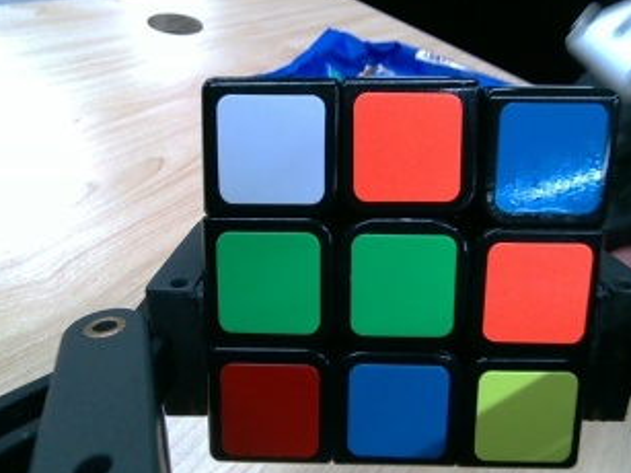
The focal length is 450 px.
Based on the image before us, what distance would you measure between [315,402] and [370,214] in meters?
0.03

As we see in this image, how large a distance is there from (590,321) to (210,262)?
0.196 feet

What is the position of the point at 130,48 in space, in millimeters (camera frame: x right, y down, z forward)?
(-152, -155, 367)

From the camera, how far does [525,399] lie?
0.226 ft

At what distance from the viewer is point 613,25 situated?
159mm

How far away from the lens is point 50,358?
17.8 centimetres

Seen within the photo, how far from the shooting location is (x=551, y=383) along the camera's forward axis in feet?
0.22

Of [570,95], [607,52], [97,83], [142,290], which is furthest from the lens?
[97,83]

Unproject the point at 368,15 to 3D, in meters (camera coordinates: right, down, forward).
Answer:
(0.065, -0.267, 0.531)

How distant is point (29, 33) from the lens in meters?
0.35

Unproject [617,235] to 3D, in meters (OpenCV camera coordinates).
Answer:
(0.125, 0.000, 0.179)

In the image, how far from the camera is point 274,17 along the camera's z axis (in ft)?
1.55

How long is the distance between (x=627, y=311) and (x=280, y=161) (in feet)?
0.20

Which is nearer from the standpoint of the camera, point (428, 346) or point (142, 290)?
point (428, 346)

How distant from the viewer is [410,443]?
0.236ft

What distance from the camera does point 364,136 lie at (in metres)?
0.07

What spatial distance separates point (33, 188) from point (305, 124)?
0.23 meters

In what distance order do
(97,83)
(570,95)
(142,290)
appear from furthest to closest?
1. (97,83)
2. (142,290)
3. (570,95)

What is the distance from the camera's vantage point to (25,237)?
0.711 ft

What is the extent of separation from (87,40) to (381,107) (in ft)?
1.26

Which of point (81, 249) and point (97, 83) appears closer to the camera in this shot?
point (81, 249)

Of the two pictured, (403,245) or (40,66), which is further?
(40,66)
